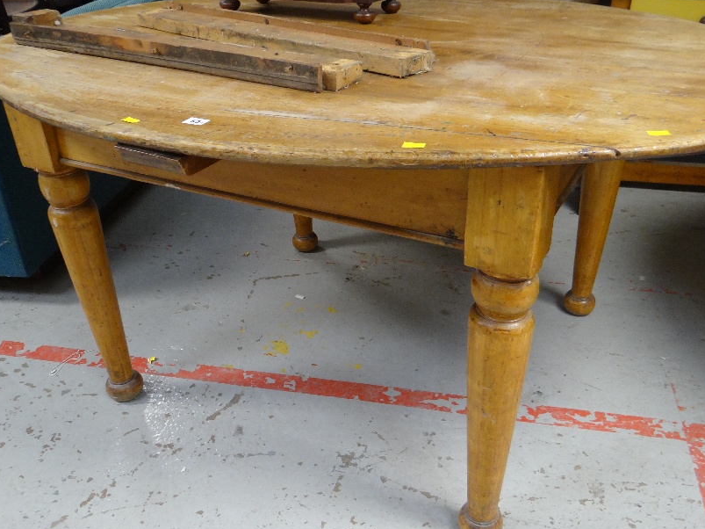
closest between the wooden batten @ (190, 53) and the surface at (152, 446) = the wooden batten @ (190, 53)
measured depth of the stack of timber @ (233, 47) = 1.93 m
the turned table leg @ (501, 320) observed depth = 1.68 m
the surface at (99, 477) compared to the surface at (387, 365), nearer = the surface at (99, 477)
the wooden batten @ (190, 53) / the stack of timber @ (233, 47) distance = 0.10 m
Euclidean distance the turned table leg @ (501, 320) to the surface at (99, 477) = 1.05 m
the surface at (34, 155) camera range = 1.95 m
